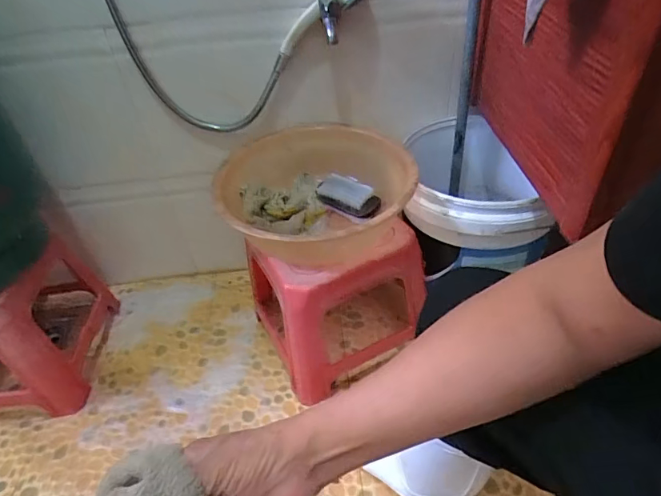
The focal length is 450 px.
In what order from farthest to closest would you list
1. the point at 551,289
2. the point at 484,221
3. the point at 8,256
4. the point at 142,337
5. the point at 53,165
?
the point at 142,337
the point at 53,165
the point at 8,256
the point at 484,221
the point at 551,289

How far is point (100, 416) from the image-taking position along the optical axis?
891mm

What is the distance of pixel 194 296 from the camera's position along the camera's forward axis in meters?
1.103

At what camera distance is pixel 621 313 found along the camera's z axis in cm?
27.2

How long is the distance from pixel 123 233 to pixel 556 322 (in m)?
0.996

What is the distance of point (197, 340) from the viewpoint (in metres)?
1.005

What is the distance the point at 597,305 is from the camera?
0.279m

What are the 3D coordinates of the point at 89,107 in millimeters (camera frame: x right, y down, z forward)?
(-450, -262, 844)

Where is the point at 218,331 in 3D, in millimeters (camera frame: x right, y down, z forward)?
(-254, 189, 1022)

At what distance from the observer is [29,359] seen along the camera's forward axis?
31.29 inches

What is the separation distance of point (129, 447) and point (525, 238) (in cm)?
79.4

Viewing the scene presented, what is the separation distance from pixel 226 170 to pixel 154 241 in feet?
1.411

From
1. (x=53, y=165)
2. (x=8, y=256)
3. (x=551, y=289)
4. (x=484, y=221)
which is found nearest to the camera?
(x=551, y=289)

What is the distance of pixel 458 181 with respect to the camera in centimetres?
95.6

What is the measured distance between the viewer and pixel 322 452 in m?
0.316

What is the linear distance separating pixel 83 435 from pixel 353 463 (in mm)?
755

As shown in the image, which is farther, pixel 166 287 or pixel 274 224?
pixel 166 287

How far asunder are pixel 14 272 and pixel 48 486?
0.378m

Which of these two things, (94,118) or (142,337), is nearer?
(94,118)

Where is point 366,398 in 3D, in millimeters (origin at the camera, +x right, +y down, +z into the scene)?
(26, 109, 325)

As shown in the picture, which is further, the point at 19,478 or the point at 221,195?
the point at 19,478

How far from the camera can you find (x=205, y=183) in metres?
0.979

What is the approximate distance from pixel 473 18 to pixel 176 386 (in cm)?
88.4
